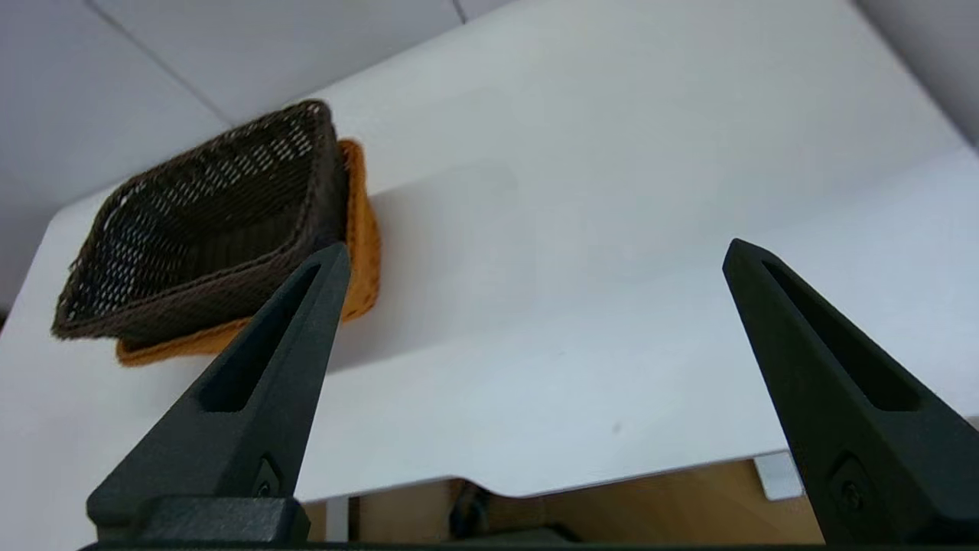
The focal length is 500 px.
Operator: Would the dark brown basket @ x=212, y=224 make it through a 71 centimeters-wide passage?
Robot: yes
Operator: So how far away from us is the dark brown basket @ x=212, y=224 in this picture, in cm? Answer in a sentence.
Robot: The depth is 61.5 centimeters.
